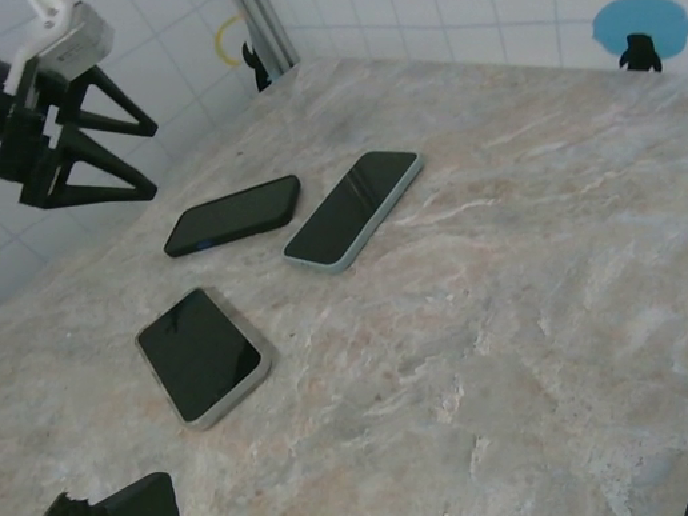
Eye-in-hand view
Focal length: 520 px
Q: Does pushing the gripper 16 centimetres ahead make its fingertips overshoot the green-cased phone at x=354, y=208?
A: no
Q: Which lateral direction should the end effector move to get clear of the grey-cased phone at x=204, y=355?
A: right
Q: As seen in the frame, should the green-cased phone at x=354, y=208 be carried up or down to reach the grey-cased phone at x=204, y=355?
A: down
Q: I need the green-cased phone at x=354, y=208 at the grey-cased phone at x=204, y=355. Do I move it left or right in the picture?
A: left
